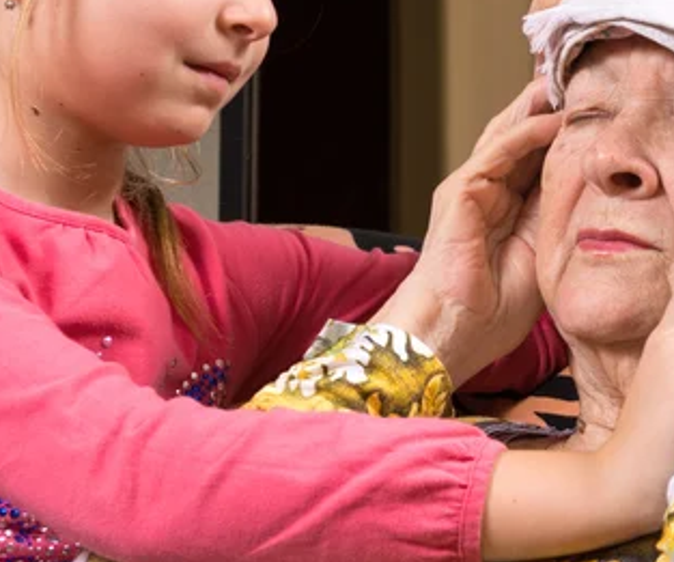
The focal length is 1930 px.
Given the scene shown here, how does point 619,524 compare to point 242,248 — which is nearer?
point 619,524

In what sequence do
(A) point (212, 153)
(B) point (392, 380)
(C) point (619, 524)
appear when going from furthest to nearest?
(A) point (212, 153), (B) point (392, 380), (C) point (619, 524)

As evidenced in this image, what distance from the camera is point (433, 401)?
163 centimetres

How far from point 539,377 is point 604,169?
0.50 metres

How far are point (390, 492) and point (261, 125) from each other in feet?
7.56

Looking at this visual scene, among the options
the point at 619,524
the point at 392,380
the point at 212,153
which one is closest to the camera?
the point at 619,524

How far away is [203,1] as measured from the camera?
1.72m

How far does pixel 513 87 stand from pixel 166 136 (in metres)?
2.26

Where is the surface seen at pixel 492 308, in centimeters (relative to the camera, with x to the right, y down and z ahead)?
(15, 3, 183)

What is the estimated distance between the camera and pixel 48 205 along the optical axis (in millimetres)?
1800

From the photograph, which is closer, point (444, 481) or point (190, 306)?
point (444, 481)

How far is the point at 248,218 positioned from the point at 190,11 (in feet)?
4.73

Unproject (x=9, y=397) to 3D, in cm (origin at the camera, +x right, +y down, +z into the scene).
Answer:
(-25, 9, 146)

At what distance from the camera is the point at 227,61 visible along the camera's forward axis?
1.77 m

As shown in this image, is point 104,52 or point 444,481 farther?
point 104,52

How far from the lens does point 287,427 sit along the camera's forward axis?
4.64 ft

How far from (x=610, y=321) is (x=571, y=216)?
0.36ft

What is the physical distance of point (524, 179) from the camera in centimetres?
187

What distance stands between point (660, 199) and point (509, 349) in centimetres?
34

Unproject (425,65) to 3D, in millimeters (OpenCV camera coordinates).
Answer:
(175, -428, 3825)

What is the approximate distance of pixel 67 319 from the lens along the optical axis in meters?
1.72

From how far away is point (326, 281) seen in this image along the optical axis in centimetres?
207

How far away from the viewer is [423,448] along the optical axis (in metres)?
1.38
